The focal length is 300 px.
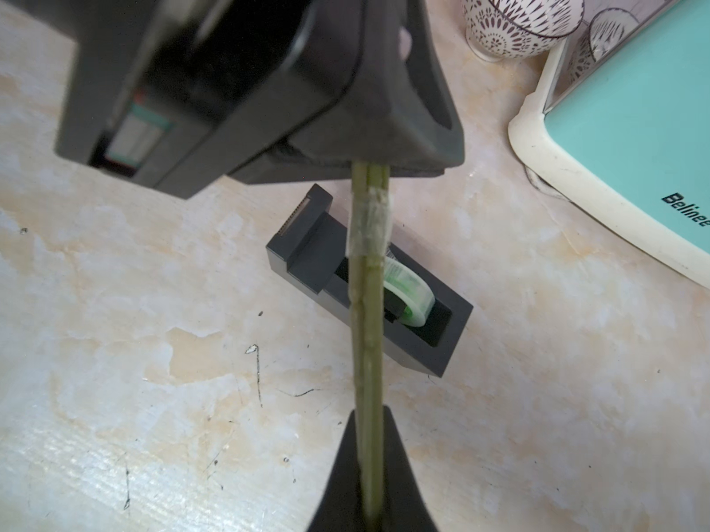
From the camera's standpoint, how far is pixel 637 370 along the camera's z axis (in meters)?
0.26

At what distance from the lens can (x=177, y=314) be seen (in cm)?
19.0

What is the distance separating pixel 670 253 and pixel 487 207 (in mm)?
176

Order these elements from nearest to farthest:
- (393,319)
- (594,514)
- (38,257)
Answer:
1. (393,319)
2. (38,257)
3. (594,514)

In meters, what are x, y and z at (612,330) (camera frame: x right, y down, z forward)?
(0.233, 0.054, 0.259)

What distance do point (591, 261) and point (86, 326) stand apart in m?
0.39

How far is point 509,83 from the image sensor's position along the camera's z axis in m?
0.29

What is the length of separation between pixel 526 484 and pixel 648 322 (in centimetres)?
19.1

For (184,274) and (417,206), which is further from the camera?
(417,206)

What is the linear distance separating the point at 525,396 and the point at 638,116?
0.666 ft

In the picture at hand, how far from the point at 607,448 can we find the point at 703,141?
22.2cm

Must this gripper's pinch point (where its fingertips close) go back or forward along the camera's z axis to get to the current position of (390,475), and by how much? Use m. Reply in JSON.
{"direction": "back", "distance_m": 0.029}

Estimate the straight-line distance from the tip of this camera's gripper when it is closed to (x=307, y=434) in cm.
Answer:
11.4

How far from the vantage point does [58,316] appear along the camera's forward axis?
178 mm

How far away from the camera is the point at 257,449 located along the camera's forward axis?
0.18 metres

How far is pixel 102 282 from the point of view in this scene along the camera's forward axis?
186 mm

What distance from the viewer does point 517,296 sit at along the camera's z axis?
24.5 cm

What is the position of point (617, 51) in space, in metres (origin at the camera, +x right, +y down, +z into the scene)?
(0.170, -0.129, 0.178)

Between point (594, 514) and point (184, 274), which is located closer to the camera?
point (184, 274)

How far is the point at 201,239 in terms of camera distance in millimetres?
202

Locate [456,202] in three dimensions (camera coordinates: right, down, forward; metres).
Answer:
(0.087, -0.051, 0.250)

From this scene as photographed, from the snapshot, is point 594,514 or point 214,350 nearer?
point 214,350

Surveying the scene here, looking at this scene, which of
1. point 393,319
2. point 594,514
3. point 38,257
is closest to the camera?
point 393,319

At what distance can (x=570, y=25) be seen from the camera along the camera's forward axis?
0.804 ft

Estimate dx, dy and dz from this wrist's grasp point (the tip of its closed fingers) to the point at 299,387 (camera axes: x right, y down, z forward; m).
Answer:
(-0.041, 0.025, 0.100)

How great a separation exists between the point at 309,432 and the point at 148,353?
105mm

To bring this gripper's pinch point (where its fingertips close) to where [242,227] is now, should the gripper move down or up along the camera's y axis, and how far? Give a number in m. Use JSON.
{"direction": "up", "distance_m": 0.073}
